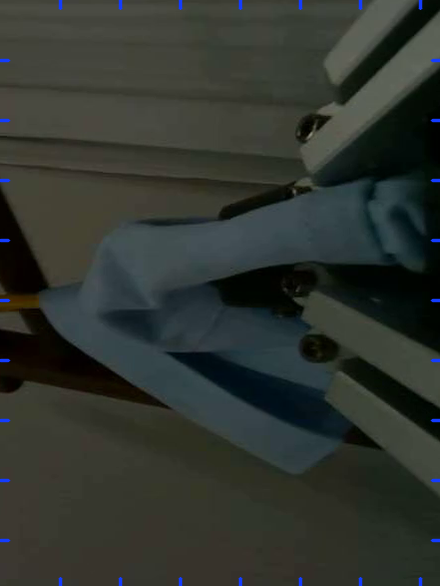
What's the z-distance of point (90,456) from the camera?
36.5 centimetres.
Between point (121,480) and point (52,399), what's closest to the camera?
Point (121,480).
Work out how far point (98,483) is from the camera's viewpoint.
35.0 centimetres.
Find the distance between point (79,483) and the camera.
35.0 centimetres.
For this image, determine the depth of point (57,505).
33.8 centimetres.
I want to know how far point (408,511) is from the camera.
32.8 centimetres.
